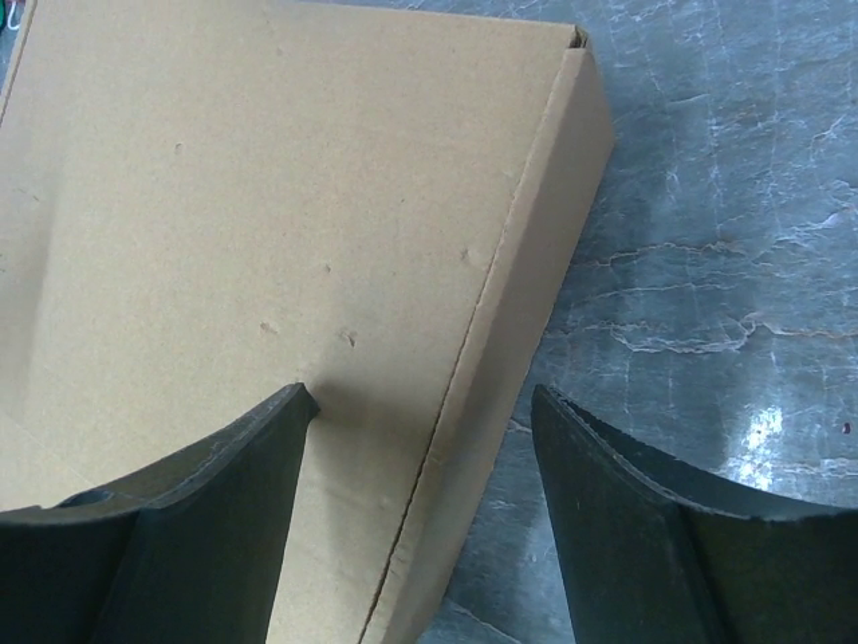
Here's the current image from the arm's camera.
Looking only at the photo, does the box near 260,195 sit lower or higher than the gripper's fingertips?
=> Higher.
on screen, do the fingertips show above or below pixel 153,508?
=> Above.
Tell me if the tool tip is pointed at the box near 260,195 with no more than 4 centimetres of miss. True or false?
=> False.
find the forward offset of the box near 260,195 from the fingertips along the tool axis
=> About 5.8 centimetres.
